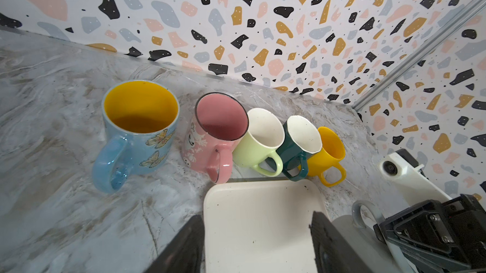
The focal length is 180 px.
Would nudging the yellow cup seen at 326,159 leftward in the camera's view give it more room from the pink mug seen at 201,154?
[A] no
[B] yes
[A]
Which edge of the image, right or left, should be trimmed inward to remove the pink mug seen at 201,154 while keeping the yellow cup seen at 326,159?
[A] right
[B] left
[B]
